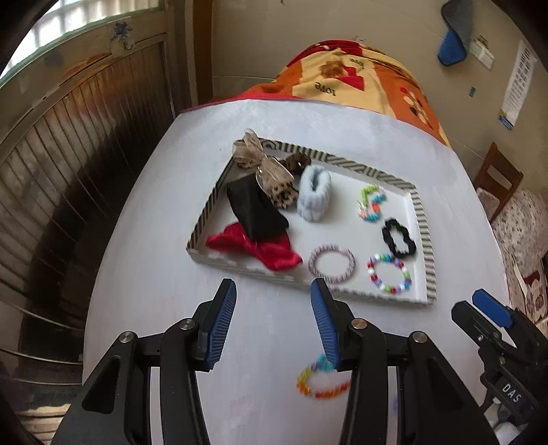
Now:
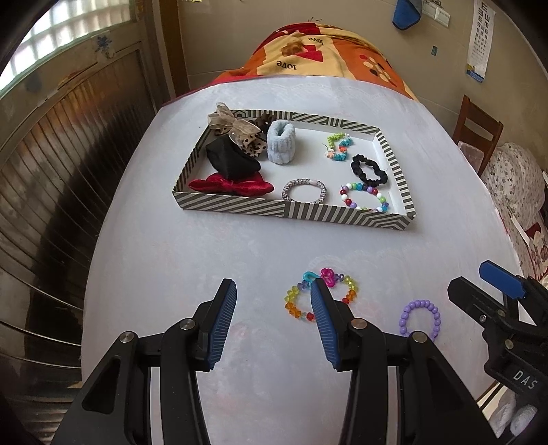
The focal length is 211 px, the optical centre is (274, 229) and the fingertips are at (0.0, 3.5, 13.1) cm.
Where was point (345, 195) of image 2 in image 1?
[372, 269]
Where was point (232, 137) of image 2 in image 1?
[259, 179]
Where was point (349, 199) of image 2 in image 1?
[375, 274]
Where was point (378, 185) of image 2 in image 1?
[405, 257]
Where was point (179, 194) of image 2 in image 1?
[194, 253]
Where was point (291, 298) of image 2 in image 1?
[303, 379]
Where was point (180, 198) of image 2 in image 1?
[193, 255]
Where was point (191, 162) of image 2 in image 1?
[209, 206]
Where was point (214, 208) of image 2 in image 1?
[231, 269]
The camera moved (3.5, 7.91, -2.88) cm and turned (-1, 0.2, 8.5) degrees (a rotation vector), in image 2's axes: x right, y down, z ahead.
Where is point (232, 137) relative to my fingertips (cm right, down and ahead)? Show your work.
In image 1: (259, 179)
Lens distortion: too large to triangulate
Estimated depth ≈ 30.3 cm
Right of the camera ≈ -6.5 cm
Down from the camera ≈ -14.5 cm
From the fingertips = (right, down, depth) − fingertips = (-6.5, -14.5, 30.3) − (0.0, 3.5, 13.1) = (-6.5, -18.0, 17.2) cm
Between the fingers? no
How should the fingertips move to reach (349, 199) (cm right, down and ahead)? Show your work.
In image 1: (375, 274)
Lens distortion: too large to triangulate
Estimated depth ≈ 28.3 cm
Right of the camera ≈ 10.6 cm
Down from the camera ≈ -4.3 cm
From the fingertips = (right, down, depth) − fingertips = (10.6, -4.3, 28.3) − (0.0, 3.5, 13.1) = (10.6, -7.8, 15.2) cm
Between the fingers? no
